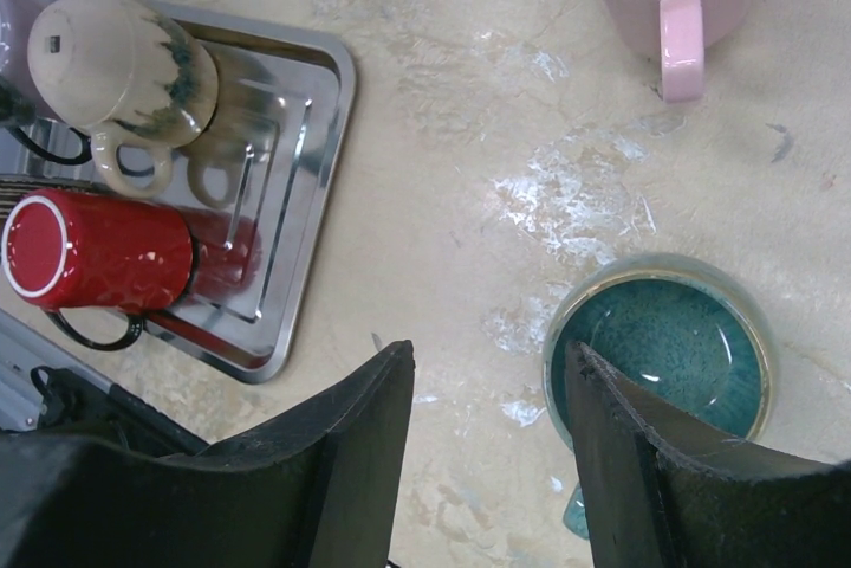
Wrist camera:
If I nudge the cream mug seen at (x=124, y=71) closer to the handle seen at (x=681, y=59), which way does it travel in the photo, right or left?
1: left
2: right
2
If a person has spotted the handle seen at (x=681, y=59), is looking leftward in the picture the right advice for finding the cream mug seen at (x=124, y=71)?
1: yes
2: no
1
